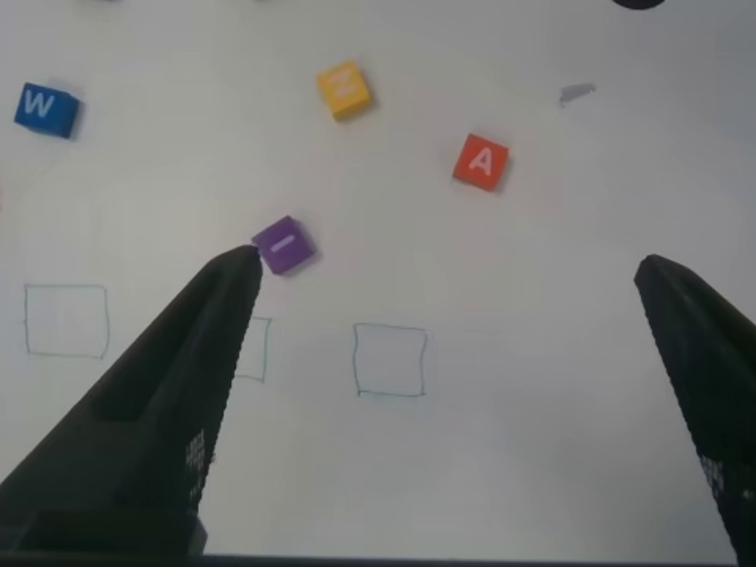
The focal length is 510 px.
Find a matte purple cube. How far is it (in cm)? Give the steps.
Location: (281, 243)
Opposite edges: (271, 227), (296, 265)
Apparent span = √((296 - 271)² + (265 - 227)²) = 45 px
True span ≈ 3.1 cm
Depth = focal length · true span / apparent span = 510 · 3.1 / 45 = 35.1 cm
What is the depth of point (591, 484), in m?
0.356
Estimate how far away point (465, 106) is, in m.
0.367
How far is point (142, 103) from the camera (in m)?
0.364
